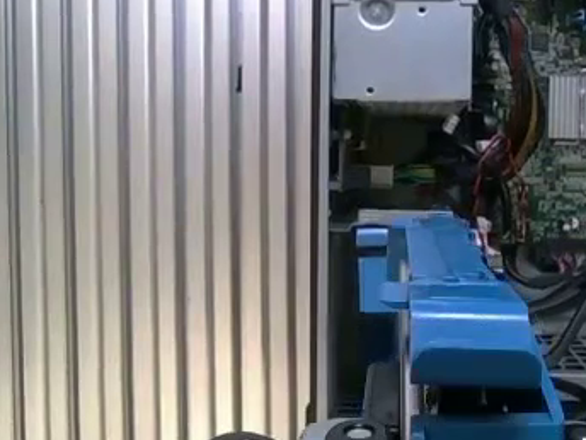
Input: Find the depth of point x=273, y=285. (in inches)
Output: 19.2 inches
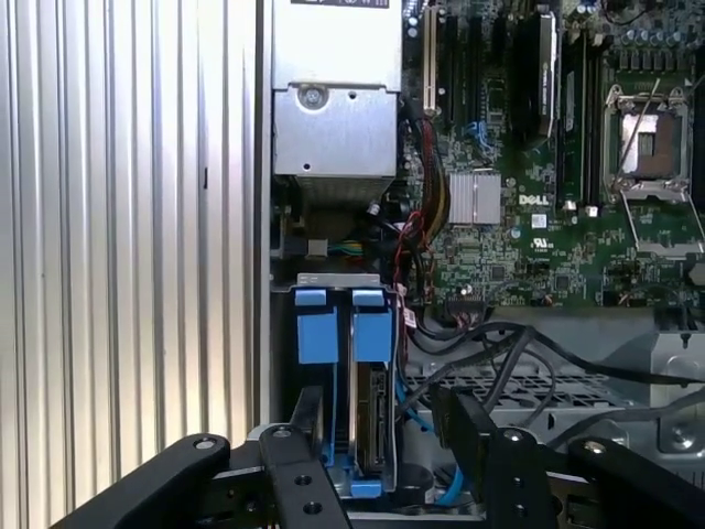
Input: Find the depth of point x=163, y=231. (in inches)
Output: 15.0 inches
